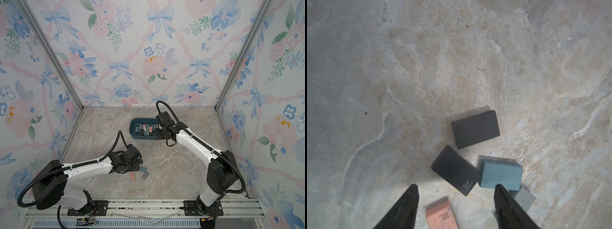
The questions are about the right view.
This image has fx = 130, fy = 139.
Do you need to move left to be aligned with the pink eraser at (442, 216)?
yes
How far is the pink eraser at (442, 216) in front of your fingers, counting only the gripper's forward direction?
around 0.7 centimeters
